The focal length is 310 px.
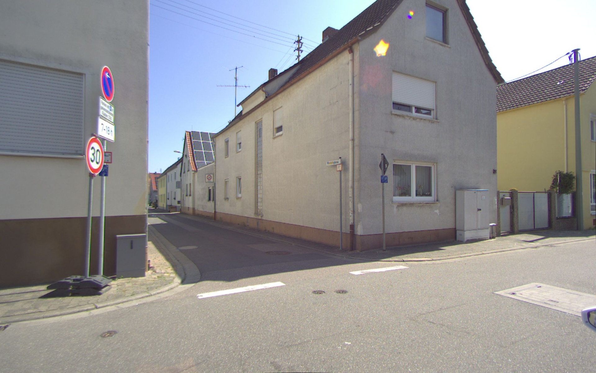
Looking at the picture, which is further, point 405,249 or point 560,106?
point 560,106

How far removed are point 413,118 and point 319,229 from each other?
4.75 meters

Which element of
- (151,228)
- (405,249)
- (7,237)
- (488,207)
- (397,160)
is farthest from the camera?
(151,228)

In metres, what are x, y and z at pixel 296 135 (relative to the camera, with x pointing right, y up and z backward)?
(-0.13, 2.01, -11.94)

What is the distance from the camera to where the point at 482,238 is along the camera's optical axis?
1077 centimetres

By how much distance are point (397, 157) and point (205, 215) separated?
20161 millimetres

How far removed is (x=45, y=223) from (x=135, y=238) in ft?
4.75

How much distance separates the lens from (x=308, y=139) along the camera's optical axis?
36.8 ft

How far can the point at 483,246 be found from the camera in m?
9.33

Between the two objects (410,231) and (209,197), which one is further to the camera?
(209,197)

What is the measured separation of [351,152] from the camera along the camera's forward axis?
9070mm

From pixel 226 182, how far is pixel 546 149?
62.4 feet

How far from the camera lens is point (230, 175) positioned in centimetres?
1952

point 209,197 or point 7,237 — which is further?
point 209,197

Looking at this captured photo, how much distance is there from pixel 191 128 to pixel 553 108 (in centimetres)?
3244

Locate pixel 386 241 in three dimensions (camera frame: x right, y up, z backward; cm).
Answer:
(266, -155, -941)

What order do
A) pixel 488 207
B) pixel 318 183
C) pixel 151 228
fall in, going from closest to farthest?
pixel 318 183
pixel 488 207
pixel 151 228

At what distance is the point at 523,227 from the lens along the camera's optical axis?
13521 millimetres

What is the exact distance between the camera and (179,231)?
14.5 m

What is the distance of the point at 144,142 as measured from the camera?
6.33m

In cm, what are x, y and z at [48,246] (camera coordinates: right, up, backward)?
(-445, -98, -540)

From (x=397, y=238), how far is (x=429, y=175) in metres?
2.56

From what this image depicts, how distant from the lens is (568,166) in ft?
52.0
